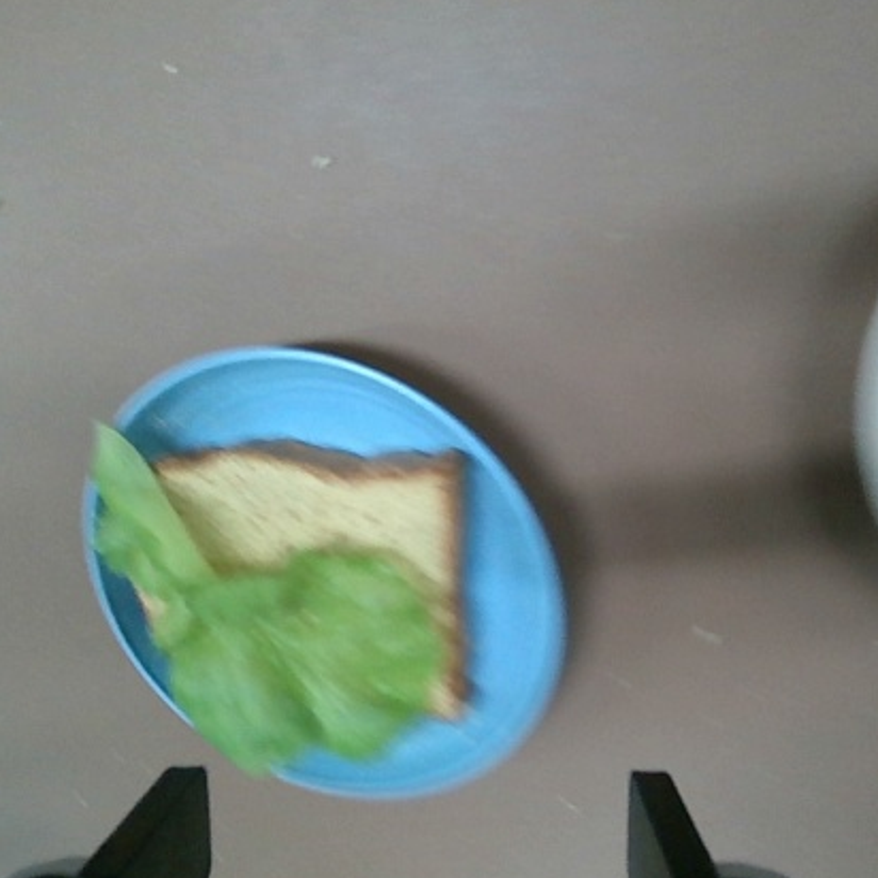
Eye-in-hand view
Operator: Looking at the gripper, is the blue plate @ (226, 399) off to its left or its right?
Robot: left
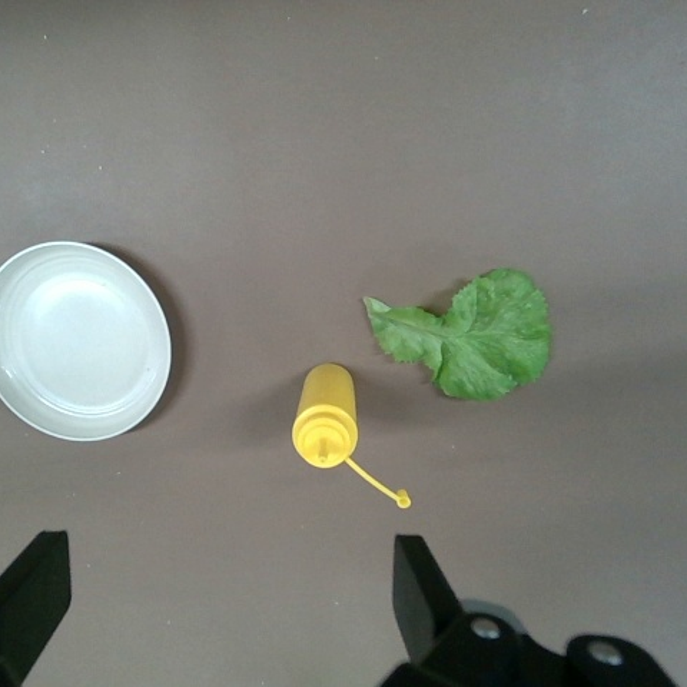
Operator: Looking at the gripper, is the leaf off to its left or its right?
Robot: right
